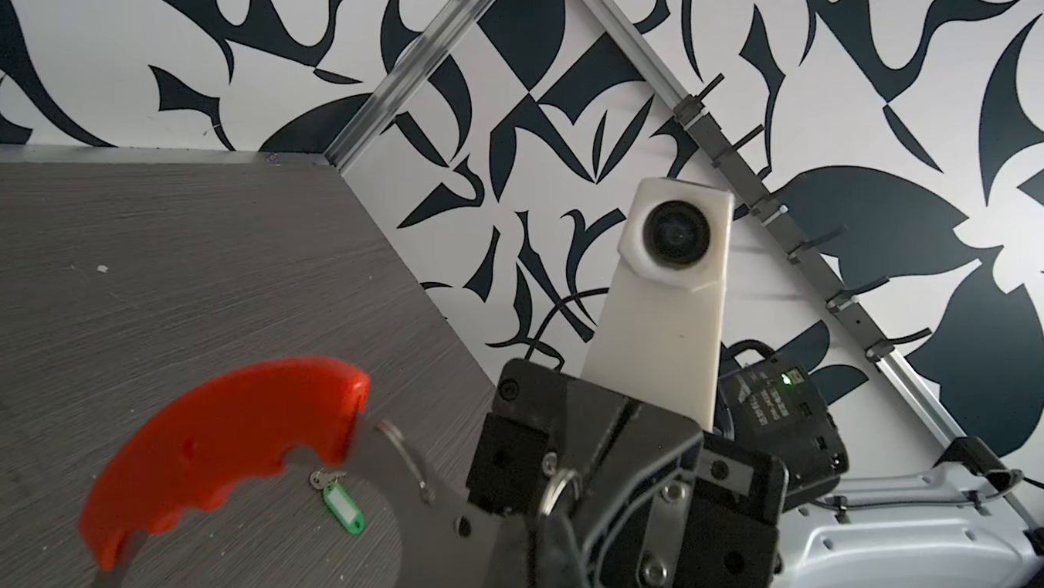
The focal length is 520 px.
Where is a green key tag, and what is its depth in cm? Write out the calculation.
Location: (343, 507)
Edges: (326, 485), (361, 531)
Size in pixels = √((361 - 326)² + (531 - 485)²) = 58 px
Real size ≈ 5.1 cm
Distance from the camera = focal length × real size / size in pixels = 520 × 5.1 / 58 = 45.7 cm
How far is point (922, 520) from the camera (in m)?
0.322
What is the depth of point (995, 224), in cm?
61.1
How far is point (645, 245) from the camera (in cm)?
16.8
